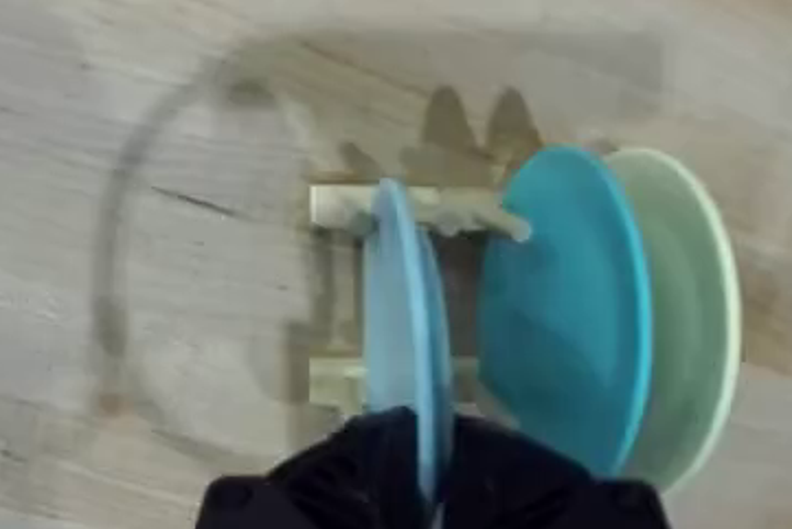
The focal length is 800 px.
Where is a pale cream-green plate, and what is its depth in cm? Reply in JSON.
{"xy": [694, 290], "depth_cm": 22.3}
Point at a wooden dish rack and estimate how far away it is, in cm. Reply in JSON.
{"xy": [349, 209], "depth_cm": 29.1}
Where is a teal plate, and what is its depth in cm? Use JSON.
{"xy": [567, 323], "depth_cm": 24.7}
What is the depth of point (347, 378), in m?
0.31
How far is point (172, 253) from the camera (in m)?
0.30
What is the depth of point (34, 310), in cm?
29.8
